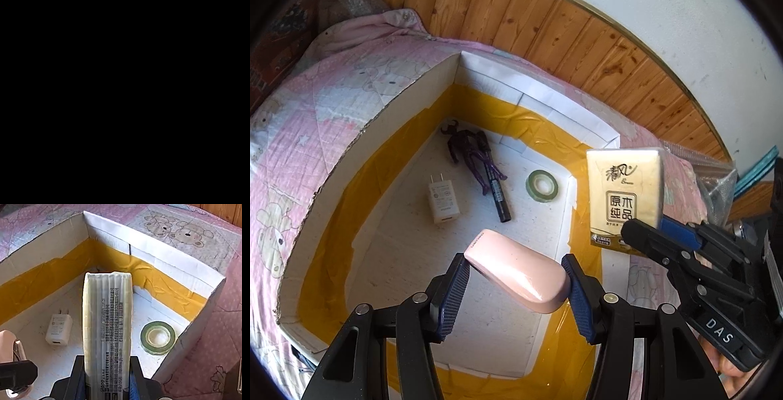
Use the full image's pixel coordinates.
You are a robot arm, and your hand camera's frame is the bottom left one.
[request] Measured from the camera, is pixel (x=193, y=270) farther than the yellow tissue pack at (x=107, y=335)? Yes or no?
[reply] yes
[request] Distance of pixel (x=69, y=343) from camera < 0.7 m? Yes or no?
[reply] yes
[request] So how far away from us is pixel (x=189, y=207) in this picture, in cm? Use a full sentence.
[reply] The depth of pixel (x=189, y=207) is 49.2 cm.
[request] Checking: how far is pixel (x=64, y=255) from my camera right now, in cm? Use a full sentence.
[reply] The camera sees pixel (x=64, y=255) at a depth of 31.1 cm.
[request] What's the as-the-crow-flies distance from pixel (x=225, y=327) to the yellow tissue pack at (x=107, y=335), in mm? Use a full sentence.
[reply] Pixel (x=225, y=327) and the yellow tissue pack at (x=107, y=335) sit about 250 mm from each other.
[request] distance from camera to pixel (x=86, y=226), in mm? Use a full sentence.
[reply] From the lens, pixel (x=86, y=226) is about 312 mm away.
